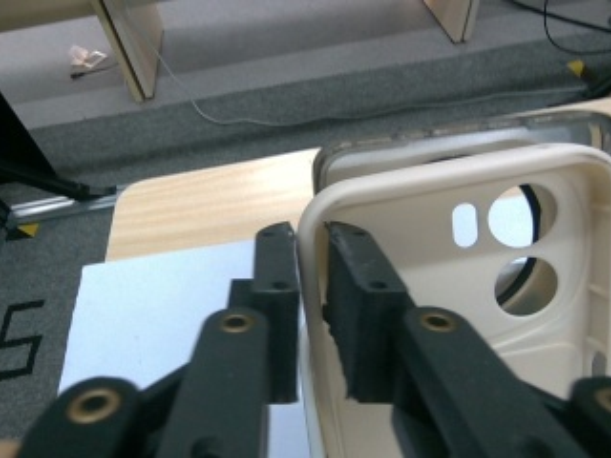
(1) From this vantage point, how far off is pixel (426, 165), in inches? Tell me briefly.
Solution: Around 3.6 inches.
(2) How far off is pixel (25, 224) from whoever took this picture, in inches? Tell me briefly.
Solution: Roughly 46.4 inches from the viewpoint.
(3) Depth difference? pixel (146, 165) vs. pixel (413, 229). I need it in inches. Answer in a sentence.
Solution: I'd say 48.4 inches.
